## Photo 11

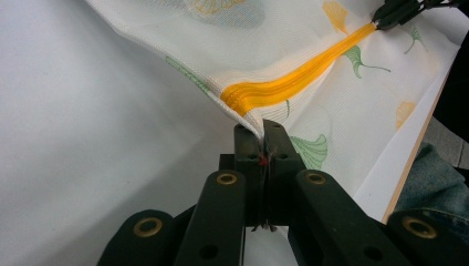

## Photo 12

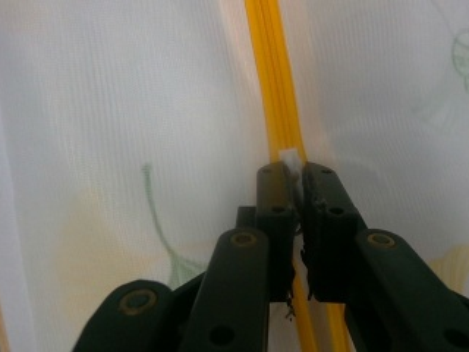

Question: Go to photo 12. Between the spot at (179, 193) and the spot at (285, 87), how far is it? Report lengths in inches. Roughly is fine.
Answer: 2 in

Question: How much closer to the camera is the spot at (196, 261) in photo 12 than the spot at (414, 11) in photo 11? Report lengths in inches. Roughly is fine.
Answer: 6 in

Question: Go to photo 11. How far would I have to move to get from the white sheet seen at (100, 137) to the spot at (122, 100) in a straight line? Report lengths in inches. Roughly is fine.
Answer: 1 in

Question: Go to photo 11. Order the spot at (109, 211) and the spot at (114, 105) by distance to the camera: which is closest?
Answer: the spot at (109, 211)

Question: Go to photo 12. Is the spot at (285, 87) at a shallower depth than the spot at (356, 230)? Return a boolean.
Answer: false

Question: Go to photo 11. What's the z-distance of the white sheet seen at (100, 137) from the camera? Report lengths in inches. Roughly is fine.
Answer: 5 in

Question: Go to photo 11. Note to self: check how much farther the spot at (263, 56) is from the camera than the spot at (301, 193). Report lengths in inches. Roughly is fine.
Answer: 4 in

